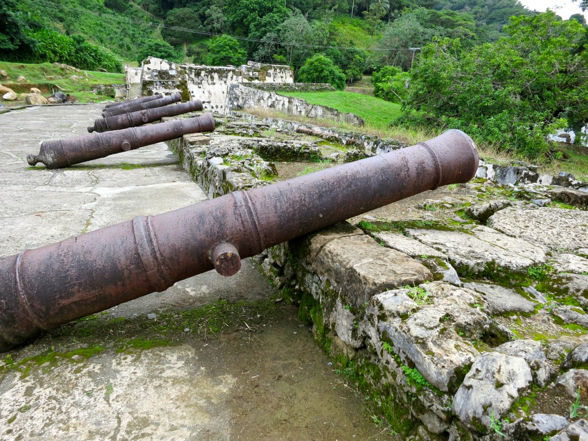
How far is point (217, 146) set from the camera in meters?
5.32

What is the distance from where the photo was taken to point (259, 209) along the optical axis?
2.09 m

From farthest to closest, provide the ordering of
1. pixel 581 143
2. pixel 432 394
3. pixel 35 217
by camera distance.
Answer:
pixel 581 143
pixel 35 217
pixel 432 394

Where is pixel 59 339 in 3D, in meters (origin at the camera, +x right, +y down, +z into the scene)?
(-1.45, 0.74, 2.16)

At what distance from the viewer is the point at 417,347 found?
141 cm

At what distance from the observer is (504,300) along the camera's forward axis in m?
2.01

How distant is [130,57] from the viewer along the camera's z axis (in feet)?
146

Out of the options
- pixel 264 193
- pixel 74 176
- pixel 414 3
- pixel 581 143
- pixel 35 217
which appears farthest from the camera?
pixel 414 3

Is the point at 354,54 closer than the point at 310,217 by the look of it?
No

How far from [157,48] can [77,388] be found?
155 feet

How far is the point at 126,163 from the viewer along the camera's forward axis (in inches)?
274

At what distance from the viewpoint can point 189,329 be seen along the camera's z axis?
2.30 metres

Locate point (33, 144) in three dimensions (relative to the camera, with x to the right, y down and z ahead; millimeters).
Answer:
(-6199, -1794, 8266)

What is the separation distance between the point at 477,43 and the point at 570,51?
117 feet

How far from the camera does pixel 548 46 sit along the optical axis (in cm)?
1167

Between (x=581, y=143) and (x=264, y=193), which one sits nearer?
(x=264, y=193)

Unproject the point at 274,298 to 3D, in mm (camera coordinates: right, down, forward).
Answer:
(-148, 598, 2674)

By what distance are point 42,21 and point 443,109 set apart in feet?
123

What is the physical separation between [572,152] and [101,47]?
44.3m

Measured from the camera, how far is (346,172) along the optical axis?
227cm

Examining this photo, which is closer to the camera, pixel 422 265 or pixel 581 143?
pixel 422 265

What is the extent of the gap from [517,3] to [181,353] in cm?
9490

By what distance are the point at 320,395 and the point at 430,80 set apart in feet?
48.0
